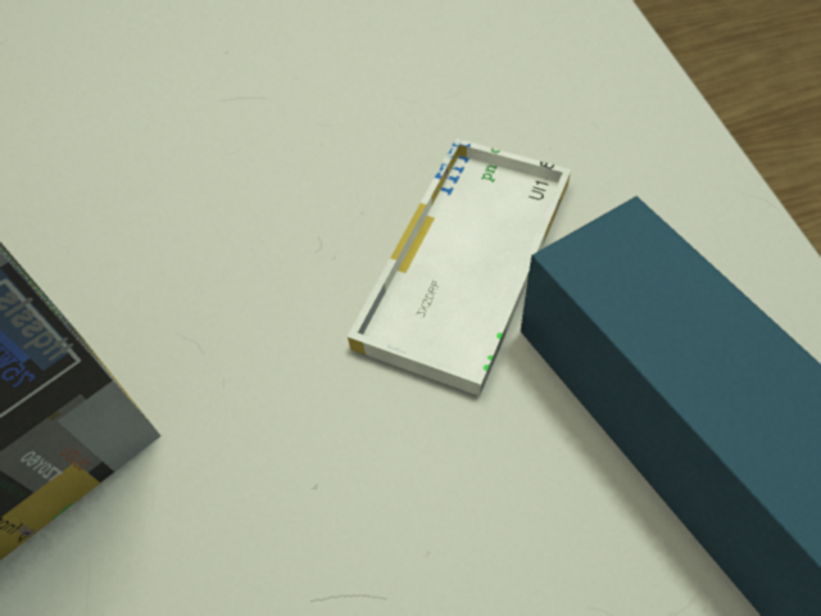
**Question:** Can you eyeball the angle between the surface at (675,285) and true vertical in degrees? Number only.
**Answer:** 90

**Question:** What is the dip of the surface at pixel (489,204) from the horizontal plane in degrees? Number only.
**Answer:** 0

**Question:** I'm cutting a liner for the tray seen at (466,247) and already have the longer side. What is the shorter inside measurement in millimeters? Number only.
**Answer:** 54

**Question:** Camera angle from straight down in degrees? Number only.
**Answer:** 33

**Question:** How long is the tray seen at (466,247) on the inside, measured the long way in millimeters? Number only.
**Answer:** 118

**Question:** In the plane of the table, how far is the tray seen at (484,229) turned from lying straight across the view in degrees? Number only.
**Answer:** 67

